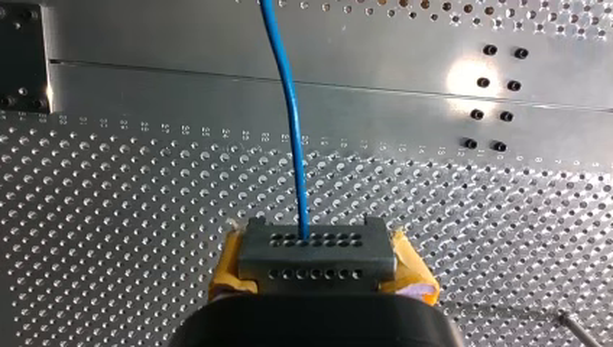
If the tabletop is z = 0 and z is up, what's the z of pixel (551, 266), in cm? 0.0 cm.
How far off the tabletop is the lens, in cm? 43.3 cm.
